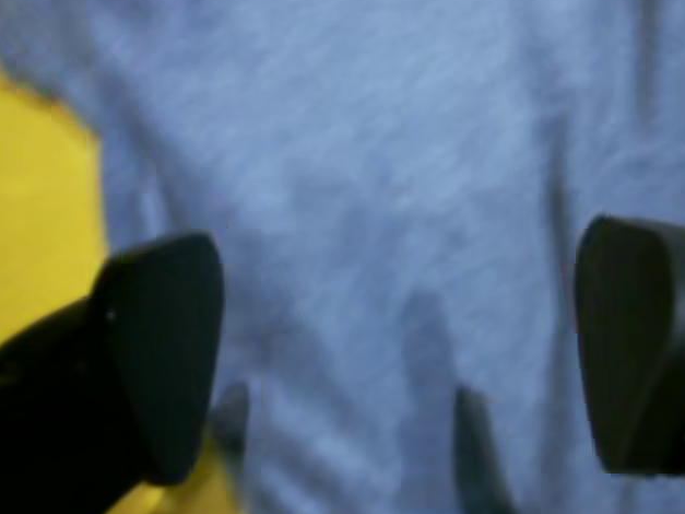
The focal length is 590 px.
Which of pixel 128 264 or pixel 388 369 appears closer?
pixel 128 264

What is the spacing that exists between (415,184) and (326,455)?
0.361 ft

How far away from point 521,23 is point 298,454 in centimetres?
20.5

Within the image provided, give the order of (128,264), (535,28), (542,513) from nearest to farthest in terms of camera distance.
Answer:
(128,264)
(542,513)
(535,28)

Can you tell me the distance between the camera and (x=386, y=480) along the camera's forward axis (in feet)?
0.64

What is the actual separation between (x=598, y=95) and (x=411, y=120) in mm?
84

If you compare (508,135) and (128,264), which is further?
(508,135)

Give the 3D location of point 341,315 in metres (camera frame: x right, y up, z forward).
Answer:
(0.000, -0.021, 0.216)

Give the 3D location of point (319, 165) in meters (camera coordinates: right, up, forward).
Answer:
(-0.008, 0.035, 0.237)

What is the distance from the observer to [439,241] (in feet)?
0.76

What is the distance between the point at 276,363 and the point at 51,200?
105mm

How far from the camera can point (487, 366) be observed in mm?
212

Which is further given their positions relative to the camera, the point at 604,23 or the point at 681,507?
the point at 604,23

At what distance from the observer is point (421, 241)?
231mm

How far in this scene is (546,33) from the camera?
0.866ft

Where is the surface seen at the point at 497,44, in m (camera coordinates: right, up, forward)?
(0.068, 0.092, 0.261)

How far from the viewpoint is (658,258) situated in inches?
2.80

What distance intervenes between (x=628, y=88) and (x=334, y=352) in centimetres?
17.4

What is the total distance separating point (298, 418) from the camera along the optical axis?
0.20 metres

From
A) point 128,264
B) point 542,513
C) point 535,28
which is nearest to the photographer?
point 128,264

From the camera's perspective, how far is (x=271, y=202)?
0.23m

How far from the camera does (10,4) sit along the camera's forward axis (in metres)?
0.23

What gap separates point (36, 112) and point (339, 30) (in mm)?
122
